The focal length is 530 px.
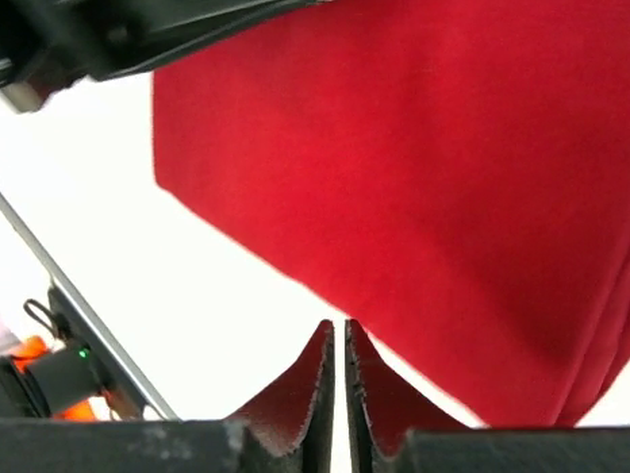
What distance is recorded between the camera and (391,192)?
189 millimetres

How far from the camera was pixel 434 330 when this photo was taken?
194mm

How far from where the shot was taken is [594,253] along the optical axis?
142 mm

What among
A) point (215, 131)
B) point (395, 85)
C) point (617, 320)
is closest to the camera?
point (617, 320)

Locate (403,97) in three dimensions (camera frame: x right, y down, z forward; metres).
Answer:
(0.028, -0.044, 0.171)

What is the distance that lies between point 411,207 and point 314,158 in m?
0.05

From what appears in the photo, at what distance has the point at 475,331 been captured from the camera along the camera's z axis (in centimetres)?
18.1

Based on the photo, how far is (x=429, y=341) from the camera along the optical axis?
0.20 m

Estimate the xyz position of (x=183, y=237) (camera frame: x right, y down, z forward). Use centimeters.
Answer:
(-8.4, 0.1, 34.2)

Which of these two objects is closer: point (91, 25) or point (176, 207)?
point (91, 25)

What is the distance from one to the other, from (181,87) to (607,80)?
184mm

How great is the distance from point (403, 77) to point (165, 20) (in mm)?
72

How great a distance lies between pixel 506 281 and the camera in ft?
0.54

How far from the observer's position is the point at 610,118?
12.8 cm

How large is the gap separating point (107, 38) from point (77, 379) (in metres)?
0.47

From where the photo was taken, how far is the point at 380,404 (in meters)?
0.08

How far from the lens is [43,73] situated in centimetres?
14.9

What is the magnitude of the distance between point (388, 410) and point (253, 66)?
0.17 metres

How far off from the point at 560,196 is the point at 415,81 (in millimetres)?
56

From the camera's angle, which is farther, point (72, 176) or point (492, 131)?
point (72, 176)

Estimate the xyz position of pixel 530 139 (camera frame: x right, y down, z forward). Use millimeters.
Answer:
(59, -27, 145)

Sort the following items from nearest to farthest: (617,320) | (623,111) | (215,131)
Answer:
1. (623,111)
2. (617,320)
3. (215,131)
